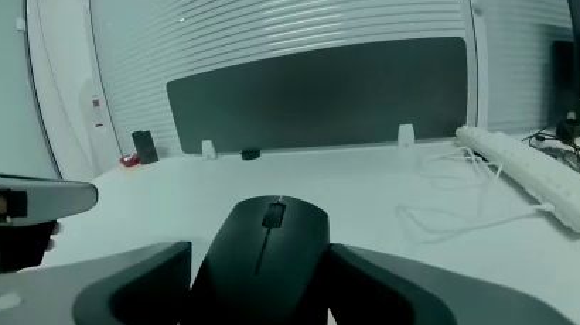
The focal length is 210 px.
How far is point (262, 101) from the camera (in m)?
0.53
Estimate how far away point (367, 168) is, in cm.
39.8
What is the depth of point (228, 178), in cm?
47.3
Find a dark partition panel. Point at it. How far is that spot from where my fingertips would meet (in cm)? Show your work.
Where the fingertips would meet: at (249, 241), depth ≈ 10.7 cm
Dark partition panel: at (319, 106), depth ≈ 49.4 cm
Ahead = object depth - fingertip depth = 49.4 - 10.7 = 38.7 cm
Right of the fingertips ≈ 14.0 cm
Down from the fingertips ≈ -13.5 cm
Straight-line distance = sqrt(ahead^2 + right^2 + down^2) = sqrt(38.7^2 + 14.0^2 + (-13.5)^2) = 43.3 cm
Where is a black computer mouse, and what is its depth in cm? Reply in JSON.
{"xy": [259, 312], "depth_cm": 7.2}
